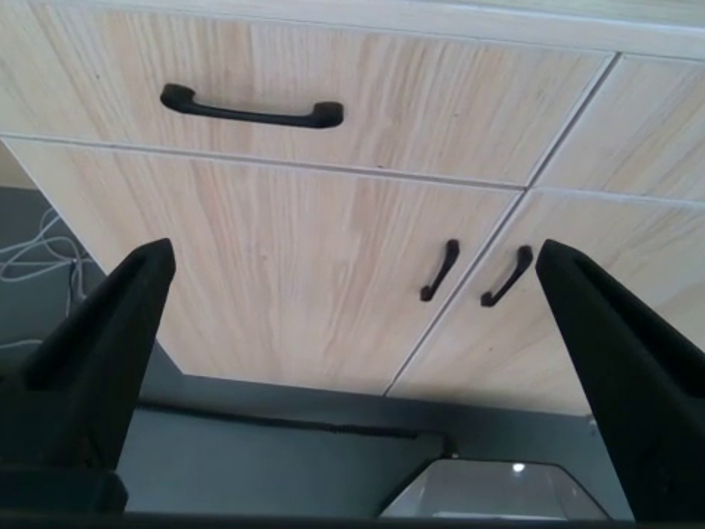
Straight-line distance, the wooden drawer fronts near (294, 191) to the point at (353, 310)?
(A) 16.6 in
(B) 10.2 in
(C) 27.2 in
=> B
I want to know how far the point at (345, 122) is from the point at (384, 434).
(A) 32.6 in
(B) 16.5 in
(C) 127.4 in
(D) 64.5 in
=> A
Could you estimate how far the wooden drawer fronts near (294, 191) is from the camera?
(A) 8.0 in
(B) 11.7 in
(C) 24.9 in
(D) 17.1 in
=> D
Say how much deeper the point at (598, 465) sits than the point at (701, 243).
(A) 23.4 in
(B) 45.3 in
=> A
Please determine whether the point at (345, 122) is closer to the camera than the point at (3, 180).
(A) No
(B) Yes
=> B
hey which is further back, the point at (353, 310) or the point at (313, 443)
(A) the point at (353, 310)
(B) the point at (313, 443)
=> B
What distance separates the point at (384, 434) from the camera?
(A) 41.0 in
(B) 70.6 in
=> A
